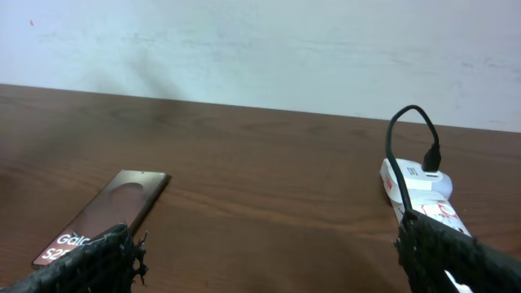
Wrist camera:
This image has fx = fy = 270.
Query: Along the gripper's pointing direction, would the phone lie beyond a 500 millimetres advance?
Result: No.
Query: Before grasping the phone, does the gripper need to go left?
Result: Yes.
